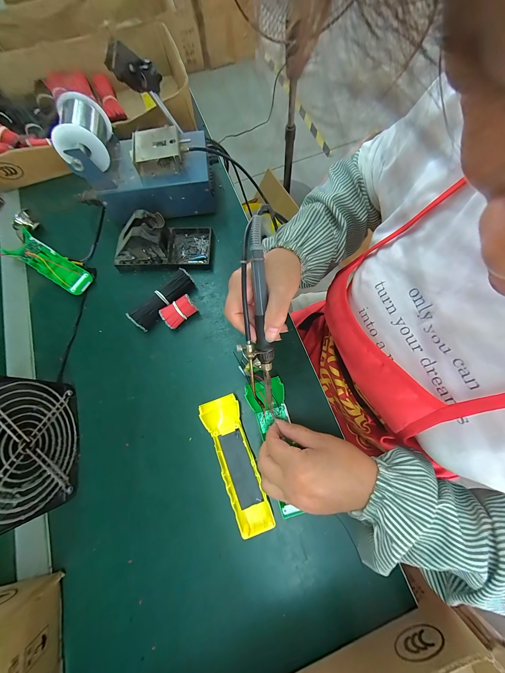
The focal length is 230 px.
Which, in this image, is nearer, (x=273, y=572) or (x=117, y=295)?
(x=273, y=572)

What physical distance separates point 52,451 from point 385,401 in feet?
1.249

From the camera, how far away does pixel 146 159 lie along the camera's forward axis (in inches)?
13.54

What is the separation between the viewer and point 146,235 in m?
0.343

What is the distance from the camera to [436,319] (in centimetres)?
20.2

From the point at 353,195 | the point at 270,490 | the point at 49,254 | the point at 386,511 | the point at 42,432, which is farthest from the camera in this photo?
the point at 49,254

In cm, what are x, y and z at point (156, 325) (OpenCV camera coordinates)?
(-14.9, -1.7, 36.4)

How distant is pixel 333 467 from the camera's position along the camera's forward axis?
8.36 inches

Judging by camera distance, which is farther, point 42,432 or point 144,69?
point 144,69

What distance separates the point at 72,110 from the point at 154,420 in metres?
0.449

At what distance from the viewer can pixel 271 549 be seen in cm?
28.3

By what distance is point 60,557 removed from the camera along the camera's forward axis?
0.279 metres

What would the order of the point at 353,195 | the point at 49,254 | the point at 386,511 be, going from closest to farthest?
the point at 386,511 → the point at 353,195 → the point at 49,254

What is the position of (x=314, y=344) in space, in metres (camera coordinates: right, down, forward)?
(0.125, 0.015, 0.466)

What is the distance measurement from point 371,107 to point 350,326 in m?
2.143

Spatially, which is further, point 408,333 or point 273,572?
point 273,572

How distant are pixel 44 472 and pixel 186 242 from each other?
36.9cm

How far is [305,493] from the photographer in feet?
0.717

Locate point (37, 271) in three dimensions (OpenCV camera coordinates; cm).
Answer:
(-34.9, -10.6, 37.9)

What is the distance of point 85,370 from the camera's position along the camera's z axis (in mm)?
346

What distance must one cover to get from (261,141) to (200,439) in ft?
6.166

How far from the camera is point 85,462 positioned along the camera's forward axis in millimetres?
309

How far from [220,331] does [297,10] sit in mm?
1136
